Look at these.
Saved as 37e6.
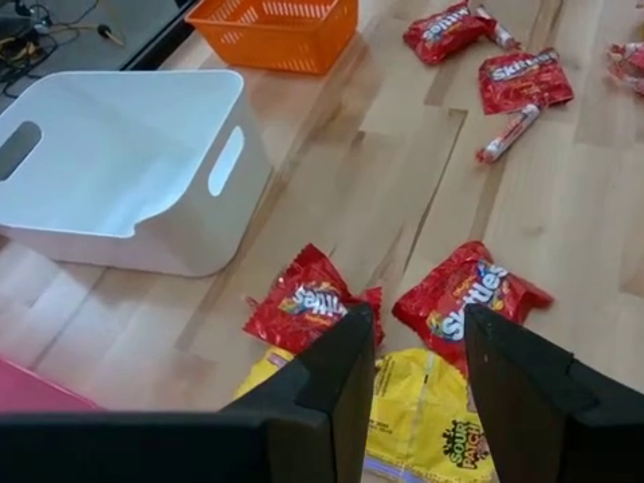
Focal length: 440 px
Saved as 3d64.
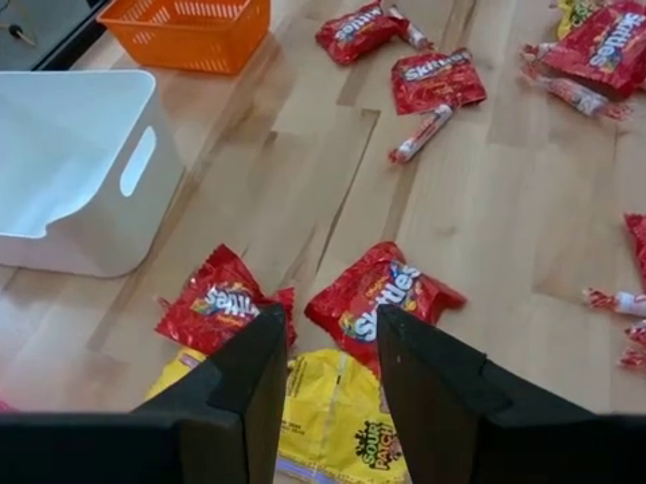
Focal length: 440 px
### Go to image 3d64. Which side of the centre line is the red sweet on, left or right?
Right.

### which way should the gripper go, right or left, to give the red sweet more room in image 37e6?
Left.

